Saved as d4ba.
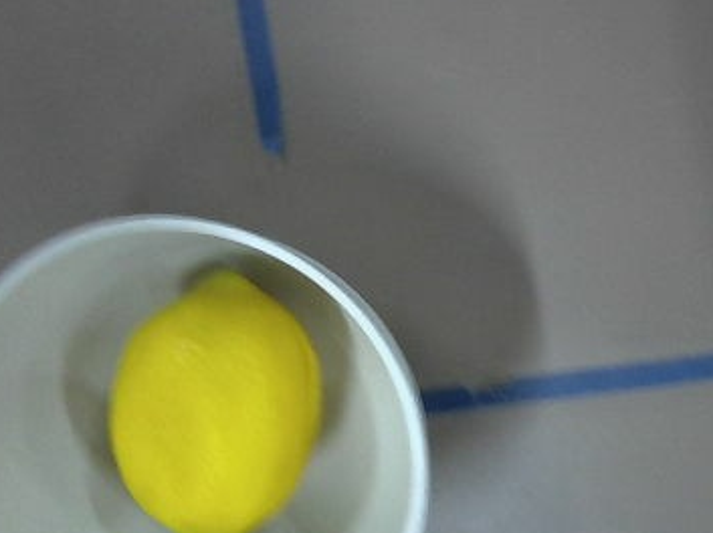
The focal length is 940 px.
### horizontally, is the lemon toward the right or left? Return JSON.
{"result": "left"}

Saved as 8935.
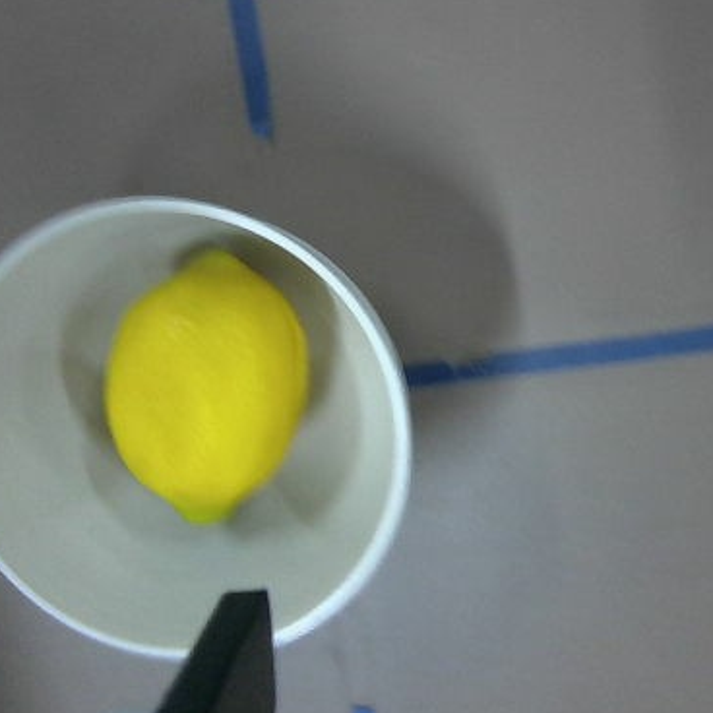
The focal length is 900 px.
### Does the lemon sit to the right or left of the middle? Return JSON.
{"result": "left"}

